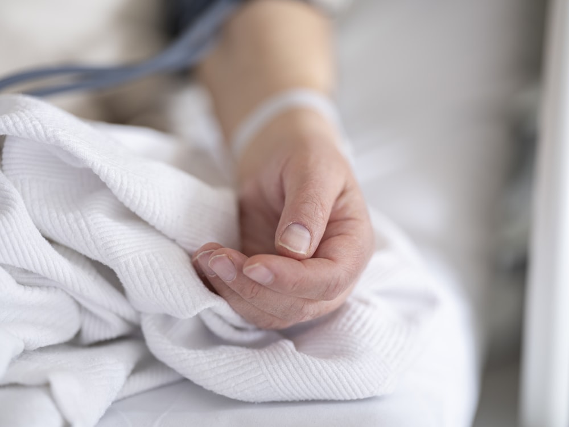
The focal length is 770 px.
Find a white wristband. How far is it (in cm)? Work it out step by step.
Position in the image: (283, 106)
Opposite edges: (238, 127), (337, 110)
Apparent size = √((337 − 238)² + (127 − 110)²) = 100 px
True size ≈ 6.0 cm
Distance = focal length × true size / apparent size = 770 × 6.0 / 100 = 46.2 cm
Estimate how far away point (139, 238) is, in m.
0.318
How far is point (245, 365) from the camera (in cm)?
31.5
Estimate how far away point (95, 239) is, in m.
0.308
